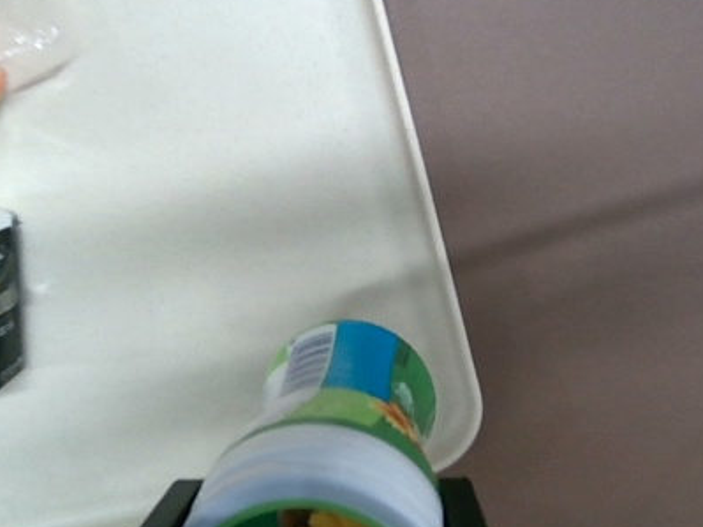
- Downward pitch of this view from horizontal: 72 deg
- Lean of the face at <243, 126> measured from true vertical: 90 deg
